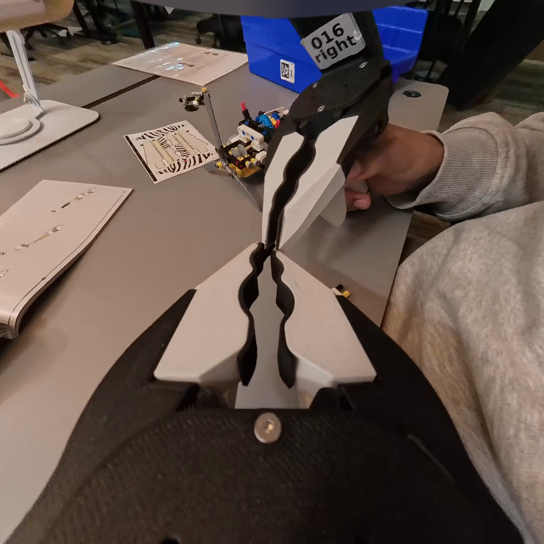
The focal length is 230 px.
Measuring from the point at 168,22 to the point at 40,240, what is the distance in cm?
546.0

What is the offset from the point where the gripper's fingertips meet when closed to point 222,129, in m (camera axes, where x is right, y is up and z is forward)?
(-0.082, 0.224, 0.228)

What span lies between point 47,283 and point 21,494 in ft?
0.49

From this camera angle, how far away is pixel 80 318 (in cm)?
19.5

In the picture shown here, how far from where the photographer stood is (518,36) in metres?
1.57

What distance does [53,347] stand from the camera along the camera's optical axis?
182 millimetres

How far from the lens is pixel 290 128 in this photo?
7.46 inches

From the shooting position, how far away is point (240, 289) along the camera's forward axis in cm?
9.7

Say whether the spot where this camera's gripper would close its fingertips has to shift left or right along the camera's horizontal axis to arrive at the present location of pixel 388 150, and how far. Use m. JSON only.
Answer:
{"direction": "right", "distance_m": 0.099}

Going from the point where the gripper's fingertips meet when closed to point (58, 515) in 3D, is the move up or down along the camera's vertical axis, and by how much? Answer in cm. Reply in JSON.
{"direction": "down", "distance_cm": 5.8}

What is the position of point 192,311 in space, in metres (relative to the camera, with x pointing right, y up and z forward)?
(-0.030, -0.015, 0.086)

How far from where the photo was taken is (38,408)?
0.16 meters

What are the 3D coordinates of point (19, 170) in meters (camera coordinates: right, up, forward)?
(-0.348, 0.139, 0.314)

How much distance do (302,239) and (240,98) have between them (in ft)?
1.24

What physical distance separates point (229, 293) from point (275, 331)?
105 mm

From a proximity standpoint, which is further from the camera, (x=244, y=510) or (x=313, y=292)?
(x=313, y=292)

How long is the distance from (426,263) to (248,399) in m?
0.20

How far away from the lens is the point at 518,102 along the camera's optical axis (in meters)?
2.07

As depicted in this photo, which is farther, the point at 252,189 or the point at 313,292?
the point at 252,189

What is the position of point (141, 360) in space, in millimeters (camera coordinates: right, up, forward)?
(-39, -26, 68)

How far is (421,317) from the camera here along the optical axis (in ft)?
0.58

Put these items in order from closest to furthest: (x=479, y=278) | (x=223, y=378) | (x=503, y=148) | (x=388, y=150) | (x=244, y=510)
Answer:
1. (x=244, y=510)
2. (x=223, y=378)
3. (x=479, y=278)
4. (x=388, y=150)
5. (x=503, y=148)

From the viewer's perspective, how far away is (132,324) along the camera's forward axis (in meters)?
0.19

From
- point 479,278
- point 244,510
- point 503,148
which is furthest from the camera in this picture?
point 503,148

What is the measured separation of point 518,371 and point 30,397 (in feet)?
0.99

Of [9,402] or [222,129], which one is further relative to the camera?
[222,129]

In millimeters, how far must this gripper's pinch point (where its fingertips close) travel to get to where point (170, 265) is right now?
126
